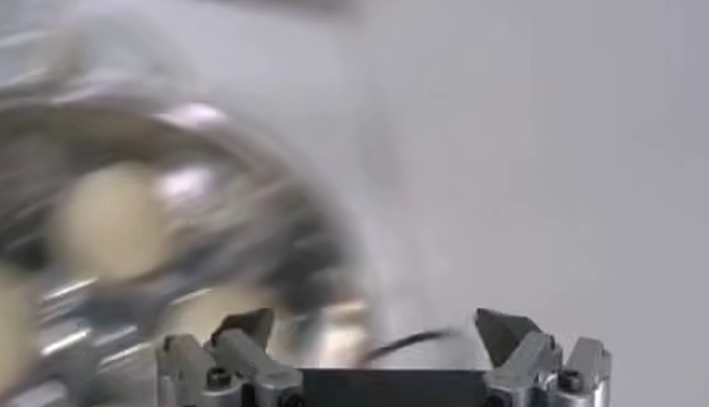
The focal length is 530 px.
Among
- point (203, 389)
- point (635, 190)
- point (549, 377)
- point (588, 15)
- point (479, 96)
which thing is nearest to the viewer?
point (203, 389)

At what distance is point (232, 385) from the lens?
14.7 centimetres

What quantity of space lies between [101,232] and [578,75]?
363mm

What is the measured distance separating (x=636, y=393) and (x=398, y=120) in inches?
16.64

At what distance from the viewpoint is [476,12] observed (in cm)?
53.9

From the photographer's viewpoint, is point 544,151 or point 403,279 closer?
point 544,151

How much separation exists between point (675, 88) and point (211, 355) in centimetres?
32.0

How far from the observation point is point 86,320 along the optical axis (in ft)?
1.08

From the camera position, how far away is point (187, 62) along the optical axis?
0.65 m

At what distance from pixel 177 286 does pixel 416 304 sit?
0.30 metres

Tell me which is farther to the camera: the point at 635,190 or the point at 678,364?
the point at 635,190

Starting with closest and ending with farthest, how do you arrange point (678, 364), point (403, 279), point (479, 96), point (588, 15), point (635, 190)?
point (678, 364) → point (635, 190) → point (588, 15) → point (479, 96) → point (403, 279)

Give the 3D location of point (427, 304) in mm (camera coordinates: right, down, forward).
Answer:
(78, 108, 575)

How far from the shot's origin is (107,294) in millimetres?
340

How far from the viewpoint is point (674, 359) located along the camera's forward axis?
31.9 cm

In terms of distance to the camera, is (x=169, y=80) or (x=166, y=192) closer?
(x=166, y=192)

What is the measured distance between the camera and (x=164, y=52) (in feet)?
2.11

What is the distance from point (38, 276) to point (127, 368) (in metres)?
0.08

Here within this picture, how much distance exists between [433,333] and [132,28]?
0.51 metres

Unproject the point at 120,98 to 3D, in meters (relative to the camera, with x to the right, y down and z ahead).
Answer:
(-0.156, -0.070, 0.350)

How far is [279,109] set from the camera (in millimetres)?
665

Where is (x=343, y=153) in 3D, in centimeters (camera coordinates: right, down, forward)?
(-1.5, -6.3, 66.6)

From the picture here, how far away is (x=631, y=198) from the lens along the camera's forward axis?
0.35m
